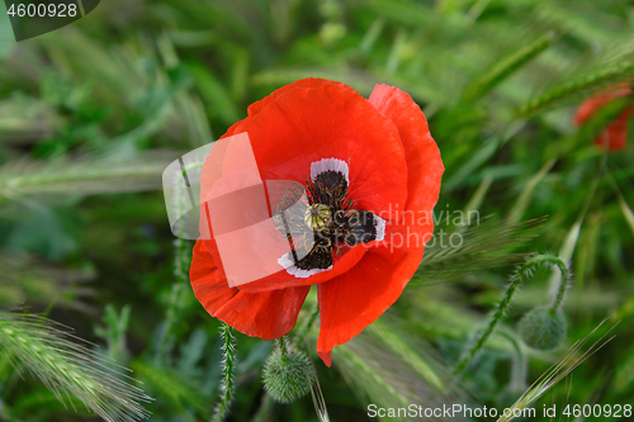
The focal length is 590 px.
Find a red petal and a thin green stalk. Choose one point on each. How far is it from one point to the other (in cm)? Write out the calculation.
Red petal: pixel (388, 257), depth ≈ 16.6 cm
Thin green stalk: pixel (176, 285), depth ≈ 21.6 cm
Offset in the image plane ≈ 7.3 cm
Depth offset = 21.6 − 16.6 = 5.0 cm
Straight-line distance = √(offset in the image plane² + depth offset²) = √(7.3² + 5.0²) = 8.8 cm
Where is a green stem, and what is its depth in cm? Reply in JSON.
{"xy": [507, 299], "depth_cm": 18.5}
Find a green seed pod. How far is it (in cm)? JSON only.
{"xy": [287, 375], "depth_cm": 17.5}
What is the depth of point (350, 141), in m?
0.18
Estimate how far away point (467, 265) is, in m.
0.19
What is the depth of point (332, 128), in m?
0.18
